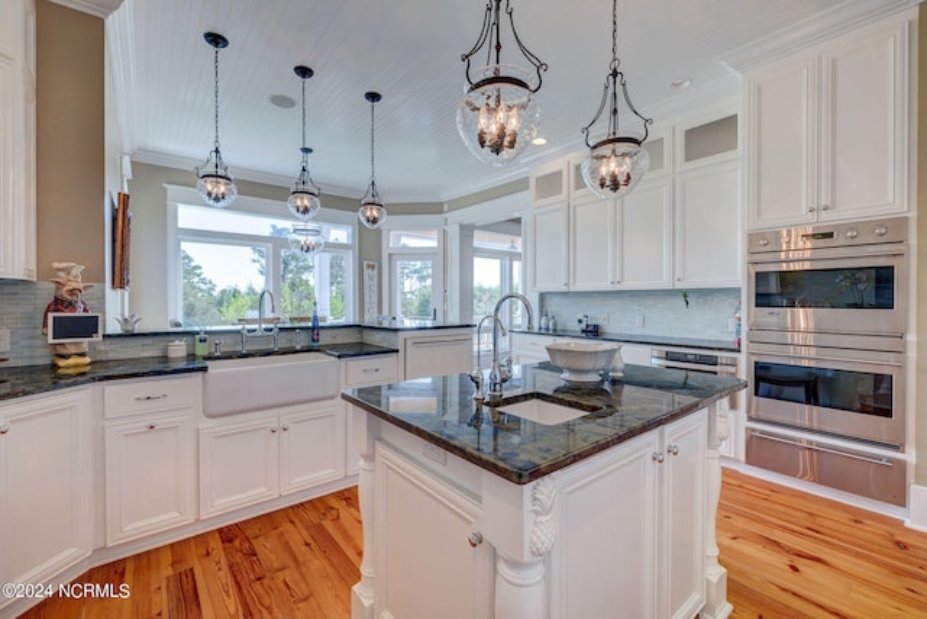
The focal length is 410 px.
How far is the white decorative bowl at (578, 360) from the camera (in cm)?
177.9
